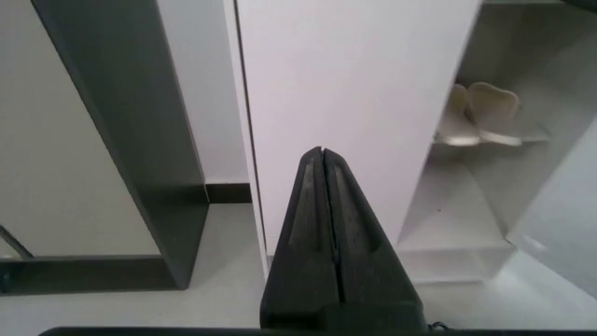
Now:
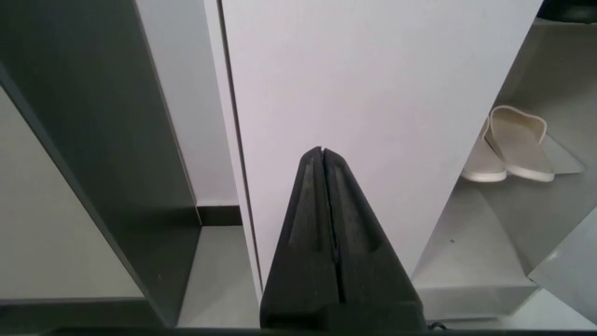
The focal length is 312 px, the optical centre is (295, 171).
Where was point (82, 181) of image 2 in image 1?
[114, 143]
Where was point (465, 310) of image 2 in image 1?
[452, 273]
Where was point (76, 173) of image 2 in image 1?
[110, 135]
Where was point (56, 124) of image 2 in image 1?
[95, 92]
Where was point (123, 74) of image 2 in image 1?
[144, 55]
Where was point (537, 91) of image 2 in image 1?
[512, 70]
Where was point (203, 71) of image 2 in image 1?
[213, 56]
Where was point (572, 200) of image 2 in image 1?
[540, 164]
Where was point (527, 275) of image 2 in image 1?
[505, 237]
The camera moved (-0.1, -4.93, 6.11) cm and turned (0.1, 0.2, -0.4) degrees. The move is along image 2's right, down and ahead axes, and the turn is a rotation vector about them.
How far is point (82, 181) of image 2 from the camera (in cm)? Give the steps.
Match in image 1: (114, 143)
Lens distortion: small
Without the rotation = (114, 143) rotated by (-0.1, -0.2, 0.4) degrees = (113, 142)
Parallax in y = 142 - 181 = -39 px
Pixels from centre = 142 - 171 = -29 px
Depth = (focal length * move down - pixels from centre * move ahead) / parallax = (312 * (-4.93) - (-29) * 6.11) / (-39) = (-1538.16 - (-177.19)) / (-39) = -1360.97 / (-39) = 34.9 cm
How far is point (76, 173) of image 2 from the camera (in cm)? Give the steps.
Match in image 1: (110, 135)
Lens distortion: small
Without the rotation = (110, 135) rotated by (-0.1, -0.2, 0.4) degrees = (109, 134)
Parallax in y = 134 - 173 = -39 px
Pixels from centre = 134 - 171 = -37 px
Depth = (focal length * move down - pixels from centre * move ahead) / parallax = (312 * (-4.93) - (-37) * 6.11) / (-39) = (-1538.16 - (-226.07)) / (-39) = -1312.09 / (-39) = 33.6 cm
